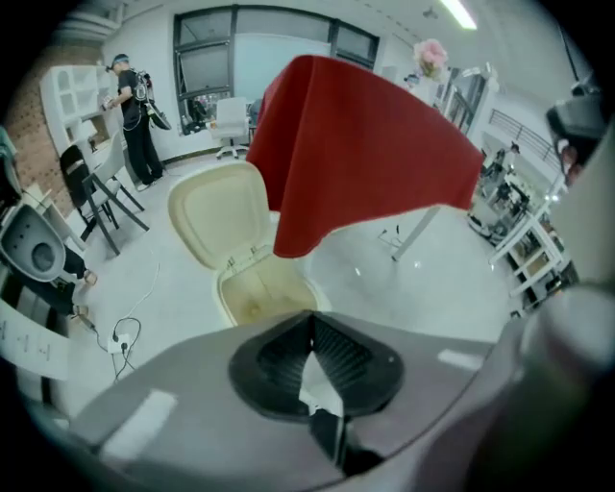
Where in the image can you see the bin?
[258,294]

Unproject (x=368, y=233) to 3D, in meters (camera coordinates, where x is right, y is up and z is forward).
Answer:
(0.460, 0.051, 1.080)

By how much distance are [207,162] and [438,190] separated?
8.295 feet

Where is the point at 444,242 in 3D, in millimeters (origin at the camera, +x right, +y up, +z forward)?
(1380, -22, 1169)

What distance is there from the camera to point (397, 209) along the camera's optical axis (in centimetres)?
38.1

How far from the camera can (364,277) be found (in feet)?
2.738

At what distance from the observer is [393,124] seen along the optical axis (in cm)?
19.5

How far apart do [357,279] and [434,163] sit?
0.688 metres

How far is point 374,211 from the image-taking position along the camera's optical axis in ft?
1.152

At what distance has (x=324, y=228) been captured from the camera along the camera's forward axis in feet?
1.038

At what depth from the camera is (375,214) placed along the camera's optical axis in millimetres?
362

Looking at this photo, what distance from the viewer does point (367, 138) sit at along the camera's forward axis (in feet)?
0.672

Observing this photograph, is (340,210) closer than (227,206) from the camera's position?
No

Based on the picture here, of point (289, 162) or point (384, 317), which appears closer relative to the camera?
point (289, 162)

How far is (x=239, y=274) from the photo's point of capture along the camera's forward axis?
35.3cm

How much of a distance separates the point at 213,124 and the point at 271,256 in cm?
254.5

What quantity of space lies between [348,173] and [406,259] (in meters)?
1.008

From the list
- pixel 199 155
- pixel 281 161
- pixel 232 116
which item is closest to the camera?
pixel 281 161
